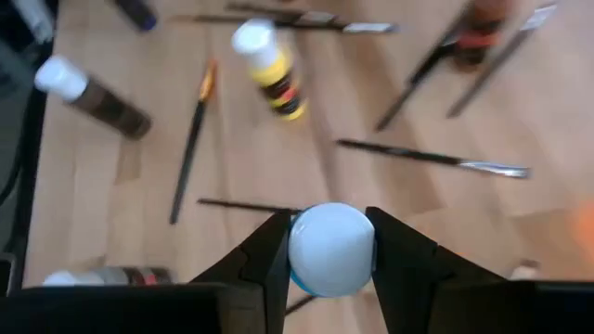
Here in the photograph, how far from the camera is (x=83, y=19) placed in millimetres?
412

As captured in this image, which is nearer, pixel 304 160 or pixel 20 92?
pixel 304 160

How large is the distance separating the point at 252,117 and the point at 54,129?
250 mm

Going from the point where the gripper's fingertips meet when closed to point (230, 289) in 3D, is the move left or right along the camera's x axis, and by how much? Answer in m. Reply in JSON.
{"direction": "left", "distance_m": 0.020}

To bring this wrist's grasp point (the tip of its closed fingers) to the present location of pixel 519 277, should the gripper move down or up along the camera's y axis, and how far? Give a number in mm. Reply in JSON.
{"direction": "down", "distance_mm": 60}

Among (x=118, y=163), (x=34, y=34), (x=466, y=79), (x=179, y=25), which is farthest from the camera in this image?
(x=34, y=34)

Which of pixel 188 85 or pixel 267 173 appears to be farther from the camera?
pixel 188 85

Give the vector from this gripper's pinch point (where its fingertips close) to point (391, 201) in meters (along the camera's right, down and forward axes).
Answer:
(0.061, 0.010, 0.138)

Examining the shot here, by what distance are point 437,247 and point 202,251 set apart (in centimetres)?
23.5

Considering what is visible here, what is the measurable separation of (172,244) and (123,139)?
0.14 metres

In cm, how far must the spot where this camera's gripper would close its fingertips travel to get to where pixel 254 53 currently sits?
14.5

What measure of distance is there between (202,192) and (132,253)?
0.09 metres

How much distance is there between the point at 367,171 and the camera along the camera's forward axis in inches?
10.22

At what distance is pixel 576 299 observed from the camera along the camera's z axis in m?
0.04

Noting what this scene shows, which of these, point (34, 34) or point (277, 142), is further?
point (34, 34)

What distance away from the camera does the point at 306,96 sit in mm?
296

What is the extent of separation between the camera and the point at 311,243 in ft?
0.29

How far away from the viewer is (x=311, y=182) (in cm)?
26.7

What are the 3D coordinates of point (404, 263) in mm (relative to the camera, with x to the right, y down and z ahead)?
(24, 23, 72)

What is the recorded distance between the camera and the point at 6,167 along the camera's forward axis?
0.35 meters

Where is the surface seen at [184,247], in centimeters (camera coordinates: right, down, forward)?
(-10.7, 7.2, 27.2)

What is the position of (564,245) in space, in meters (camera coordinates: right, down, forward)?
(0.185, 0.056, 0.213)

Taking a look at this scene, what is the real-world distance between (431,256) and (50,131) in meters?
0.44

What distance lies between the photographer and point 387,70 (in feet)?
0.94

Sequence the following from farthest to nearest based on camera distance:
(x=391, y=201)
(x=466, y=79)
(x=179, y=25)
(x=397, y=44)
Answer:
(x=179, y=25)
(x=397, y=44)
(x=466, y=79)
(x=391, y=201)

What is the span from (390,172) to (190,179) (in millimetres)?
186

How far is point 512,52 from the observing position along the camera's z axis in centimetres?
26.7
